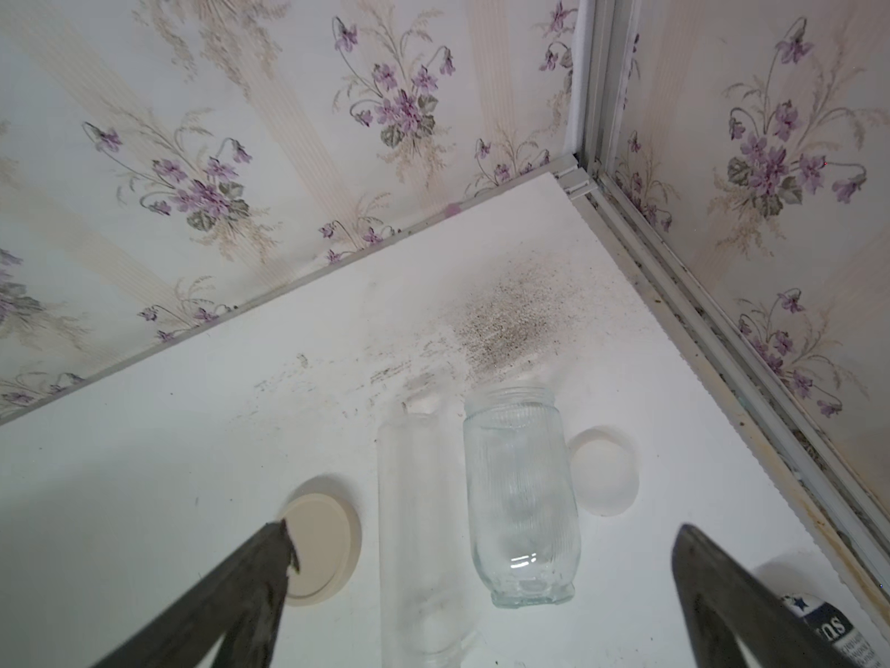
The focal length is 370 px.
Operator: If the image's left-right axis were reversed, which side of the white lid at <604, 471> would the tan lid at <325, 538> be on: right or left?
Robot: Right
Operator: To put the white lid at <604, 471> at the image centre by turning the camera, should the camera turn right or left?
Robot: Right
